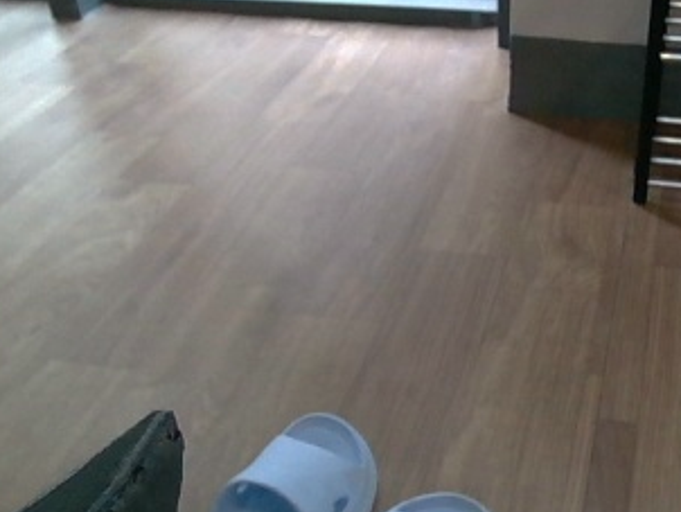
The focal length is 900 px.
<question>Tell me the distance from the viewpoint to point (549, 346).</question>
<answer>Around 87.2 cm.</answer>
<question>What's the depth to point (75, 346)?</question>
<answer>It's about 95.5 cm away.</answer>
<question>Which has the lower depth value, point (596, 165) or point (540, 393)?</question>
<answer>It looks like point (540, 393) is nearer.</answer>
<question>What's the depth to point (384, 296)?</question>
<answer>Estimated at 97.0 cm.</answer>
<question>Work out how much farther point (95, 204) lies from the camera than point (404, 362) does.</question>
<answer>It's 32.1 cm farther away.</answer>
